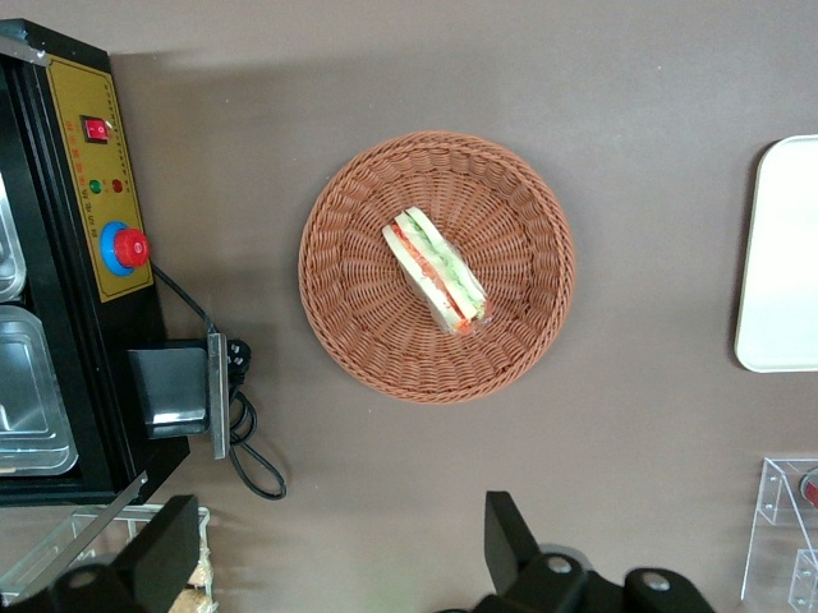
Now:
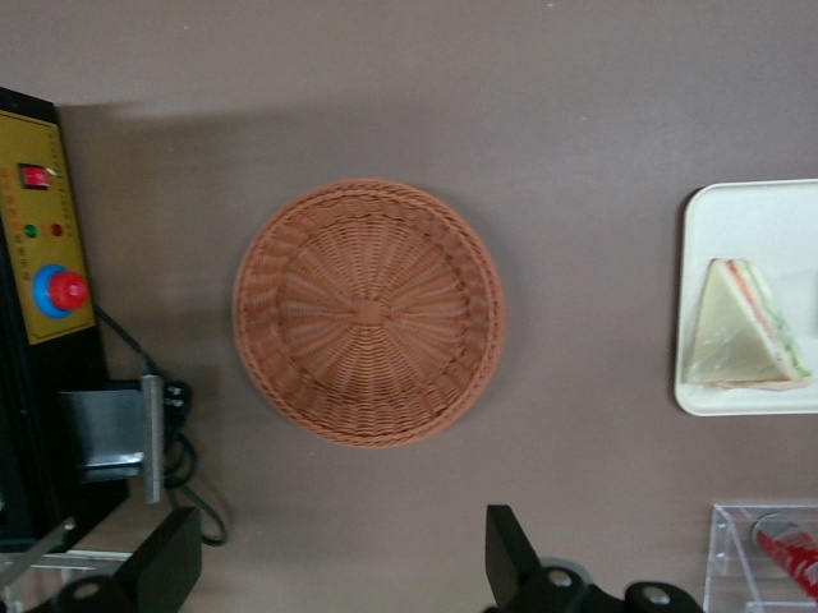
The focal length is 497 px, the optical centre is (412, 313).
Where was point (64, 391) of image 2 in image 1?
[132, 349]
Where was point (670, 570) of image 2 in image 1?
[718, 520]
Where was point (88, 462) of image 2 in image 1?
[156, 419]
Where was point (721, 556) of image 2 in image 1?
[769, 507]
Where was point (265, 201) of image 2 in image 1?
[326, 155]
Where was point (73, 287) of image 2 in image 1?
[137, 245]
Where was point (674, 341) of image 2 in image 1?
[737, 298]
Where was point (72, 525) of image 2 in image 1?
[145, 479]
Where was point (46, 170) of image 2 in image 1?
[105, 123]
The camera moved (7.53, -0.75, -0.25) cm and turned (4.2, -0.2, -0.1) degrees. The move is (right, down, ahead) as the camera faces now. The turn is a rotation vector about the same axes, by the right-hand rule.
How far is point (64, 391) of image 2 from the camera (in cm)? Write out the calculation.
In image 1: (132, 349)
Lens distortion: small
With the camera's turn undone = (132, 349) rotated by (-4.2, 0.2, 0.1) degrees = (132, 385)
Disparity in x = 132 - 64 = 68 px
Pixels from centre = 132 - 412 = -280 px
Depth = (focal length * move right - pixels from centre * move ahead) / disparity = (497 * 7.53 - (-280) * (-0.25)) / 68 = (3742.41 - 70) / 68 = 3672.41 / 68 = 54.0 cm
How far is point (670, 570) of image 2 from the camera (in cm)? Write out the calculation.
In image 1: (718, 520)
Lens distortion: small
With the camera's turn undone = (718, 520) rotated by (-4.2, 0.2, 0.1) degrees = (731, 565)
Disparity in x = 731 - 670 = 61 px
Pixels from centre = 731 - 412 = 319 px
Depth = (focal length * move right - pixels from centre * move ahead) / disparity = (497 * 7.53 - 319 * (-0.25)) / 61 = (3742.41 - (-79.75)) / 61 = 3822.16 / 61 = 62.7 cm
